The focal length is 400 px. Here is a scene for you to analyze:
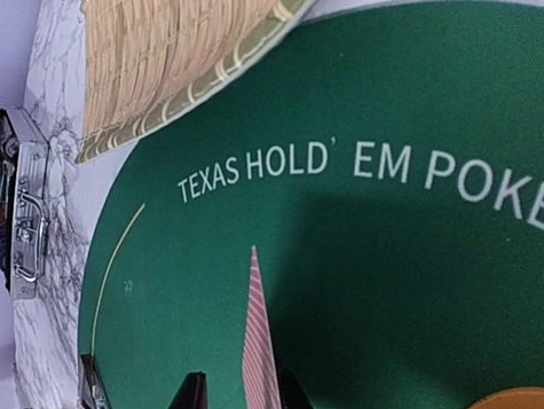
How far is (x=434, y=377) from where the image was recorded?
0.096 meters

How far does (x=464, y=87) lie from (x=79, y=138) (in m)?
0.296

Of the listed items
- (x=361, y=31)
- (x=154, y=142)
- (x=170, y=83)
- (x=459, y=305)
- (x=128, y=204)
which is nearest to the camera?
(x=459, y=305)

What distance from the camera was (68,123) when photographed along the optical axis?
0.328 meters

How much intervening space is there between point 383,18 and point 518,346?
9.9cm

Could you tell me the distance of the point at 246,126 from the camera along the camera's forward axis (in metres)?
0.151

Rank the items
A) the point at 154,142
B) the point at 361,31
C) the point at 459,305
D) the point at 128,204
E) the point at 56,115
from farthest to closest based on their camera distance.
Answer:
the point at 56,115 > the point at 128,204 > the point at 154,142 > the point at 361,31 > the point at 459,305

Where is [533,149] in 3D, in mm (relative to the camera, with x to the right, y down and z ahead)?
(63, -12, 81)

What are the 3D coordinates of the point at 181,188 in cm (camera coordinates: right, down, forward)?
(-4.3, -0.7, 18.3)

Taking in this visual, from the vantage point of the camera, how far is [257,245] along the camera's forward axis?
0.481 ft

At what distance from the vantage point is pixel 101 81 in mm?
208

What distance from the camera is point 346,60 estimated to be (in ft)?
0.390

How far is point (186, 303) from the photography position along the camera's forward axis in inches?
7.06

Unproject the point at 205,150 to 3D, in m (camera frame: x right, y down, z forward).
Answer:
(-0.029, -0.024, 0.170)

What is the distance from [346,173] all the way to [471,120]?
0.137ft

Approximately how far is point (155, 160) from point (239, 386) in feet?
0.395

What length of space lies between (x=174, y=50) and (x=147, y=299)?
0.132 m

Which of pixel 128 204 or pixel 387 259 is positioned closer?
pixel 387 259

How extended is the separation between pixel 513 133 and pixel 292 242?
0.079m

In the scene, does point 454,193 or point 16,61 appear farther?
point 16,61

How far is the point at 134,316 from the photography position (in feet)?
0.719

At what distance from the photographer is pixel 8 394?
2.152 ft

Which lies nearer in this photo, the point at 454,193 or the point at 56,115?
the point at 454,193
